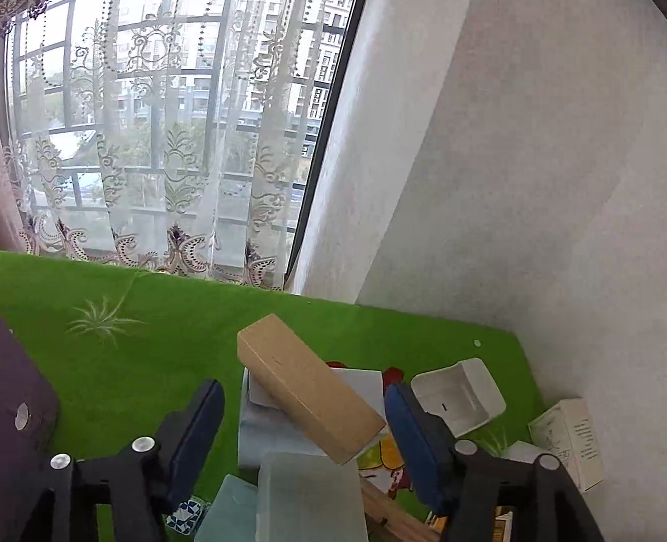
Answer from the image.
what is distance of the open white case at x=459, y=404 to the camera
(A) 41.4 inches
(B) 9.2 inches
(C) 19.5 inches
B
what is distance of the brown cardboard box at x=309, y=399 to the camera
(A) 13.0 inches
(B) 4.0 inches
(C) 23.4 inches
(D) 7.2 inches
B
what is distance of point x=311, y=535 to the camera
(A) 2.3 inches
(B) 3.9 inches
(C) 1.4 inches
B
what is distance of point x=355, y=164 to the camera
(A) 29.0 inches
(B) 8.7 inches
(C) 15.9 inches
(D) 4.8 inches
C
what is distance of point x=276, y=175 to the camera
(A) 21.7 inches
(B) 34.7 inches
A
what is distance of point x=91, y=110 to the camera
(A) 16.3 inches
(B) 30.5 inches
A
